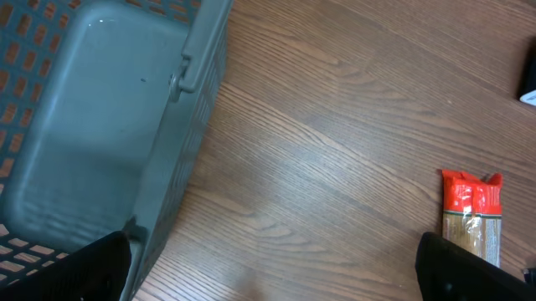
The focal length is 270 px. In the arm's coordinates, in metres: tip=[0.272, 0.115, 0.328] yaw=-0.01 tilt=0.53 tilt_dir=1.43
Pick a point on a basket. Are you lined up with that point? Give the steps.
Basket: pixel (112, 65)
Going straight down, the gripper lands at: (251, 186)
Gap right in the image ≈ -0.216 m
Gap up in the image ≈ 0.183 m
Image right, in the arm's axes = (cos(yaw), sin(yaw)) = (cos(-0.01), sin(-0.01)) = (1.000, -0.010)
Image up, in the arm's axes = (-sin(yaw), cos(yaw)) = (0.010, 1.000)
Move = gap right × image right + gap up × image up = -0.216 × (1.000, -0.010) + 0.183 × (0.010, 1.000) = (-0.214, 0.185) m
Goal = tip + move = (0.272, 0.115) + (-0.214, 0.185) = (0.058, 0.300) m
Length of the move = √((-0.214)² + 0.185²) = 0.283 m
Lined up (within 0.02 m)? 0.283 ≥ 0.02, so no
